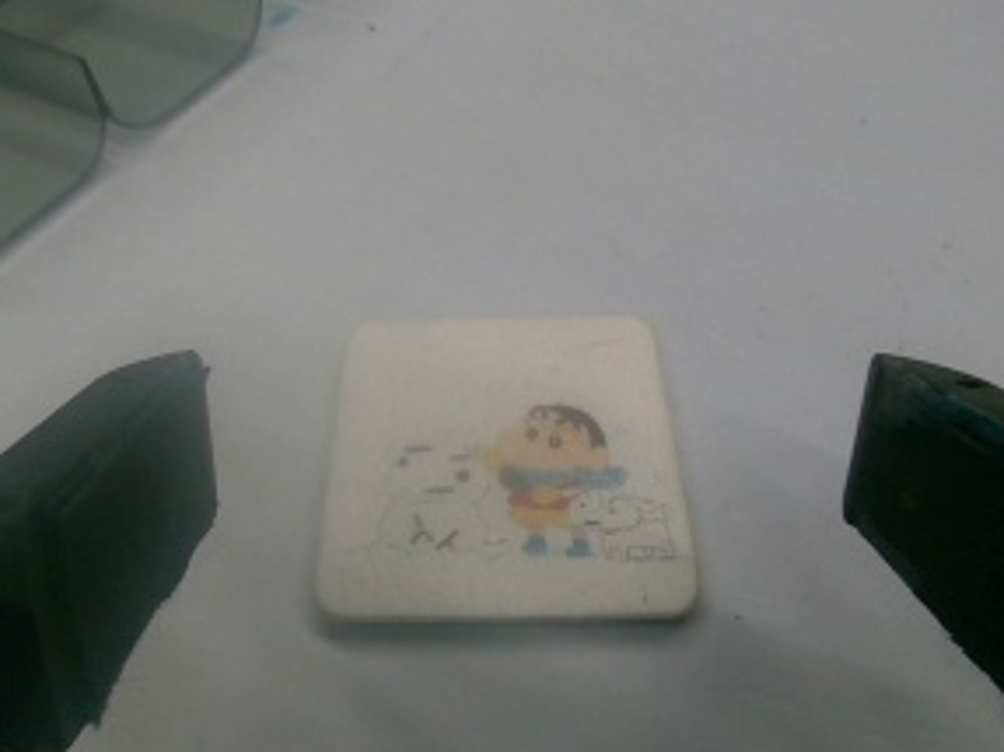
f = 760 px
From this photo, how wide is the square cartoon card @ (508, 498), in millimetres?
60 mm
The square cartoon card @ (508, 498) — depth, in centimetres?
12.9 cm
